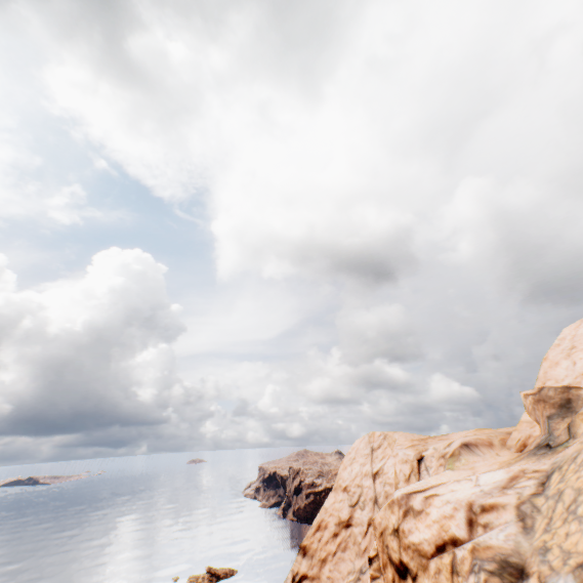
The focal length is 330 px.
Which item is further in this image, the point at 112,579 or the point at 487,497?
the point at 112,579

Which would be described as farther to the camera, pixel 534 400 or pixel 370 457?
pixel 370 457

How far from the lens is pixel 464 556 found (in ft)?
52.1

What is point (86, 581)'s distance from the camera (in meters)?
76.5

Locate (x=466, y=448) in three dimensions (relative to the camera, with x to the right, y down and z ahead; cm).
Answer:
(1951, 1729, 3643)

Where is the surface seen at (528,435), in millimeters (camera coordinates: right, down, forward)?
(24754, 14989, 34009)

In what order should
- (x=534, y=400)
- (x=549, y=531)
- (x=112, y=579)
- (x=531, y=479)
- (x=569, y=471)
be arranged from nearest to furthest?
(x=549, y=531) → (x=569, y=471) → (x=531, y=479) → (x=534, y=400) → (x=112, y=579)

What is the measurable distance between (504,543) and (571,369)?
91.7 feet

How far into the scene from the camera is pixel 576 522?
12.7 meters

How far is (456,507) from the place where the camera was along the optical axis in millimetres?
18402

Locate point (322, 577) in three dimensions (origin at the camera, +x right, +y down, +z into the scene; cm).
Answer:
(482, 4311, 5127)

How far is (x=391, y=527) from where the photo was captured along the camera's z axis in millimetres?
21688

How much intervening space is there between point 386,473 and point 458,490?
35666 millimetres

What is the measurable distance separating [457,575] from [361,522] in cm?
4073

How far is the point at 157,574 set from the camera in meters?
77.6

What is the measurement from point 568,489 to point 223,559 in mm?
93475

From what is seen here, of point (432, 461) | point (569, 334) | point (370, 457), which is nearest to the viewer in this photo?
point (569, 334)

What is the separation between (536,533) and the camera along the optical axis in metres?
14.4

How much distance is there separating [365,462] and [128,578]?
206ft

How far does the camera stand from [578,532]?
12362mm

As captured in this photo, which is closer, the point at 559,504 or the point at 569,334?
the point at 559,504

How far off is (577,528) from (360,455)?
50204 millimetres

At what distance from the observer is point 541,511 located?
14979 millimetres
